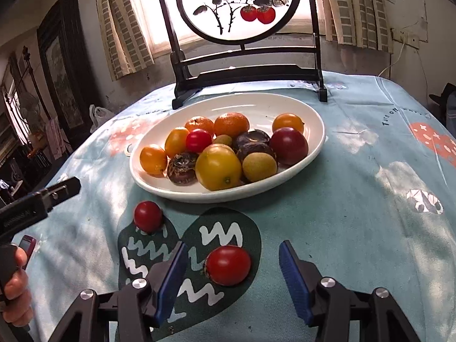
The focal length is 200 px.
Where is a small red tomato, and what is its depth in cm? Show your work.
Pixel: (198, 140)
Edges: (187, 149), (207, 131)
Size in the image = √((207 − 187)² + (149 − 131)²) = 27 px
Actual size ≈ 3.1 cm
Distance from the camera = focal length × actual size / size in the image = 200 × 3.1 / 27 = 23.0 cm
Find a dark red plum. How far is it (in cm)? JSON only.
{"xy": [289, 145], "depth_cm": 17.8}
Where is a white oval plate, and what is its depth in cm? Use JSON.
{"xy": [313, 117], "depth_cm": 22.9}
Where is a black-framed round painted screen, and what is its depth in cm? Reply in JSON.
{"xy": [244, 68], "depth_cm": 39.7}
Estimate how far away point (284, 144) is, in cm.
18.0
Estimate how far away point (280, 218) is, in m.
0.170
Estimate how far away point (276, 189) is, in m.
0.194
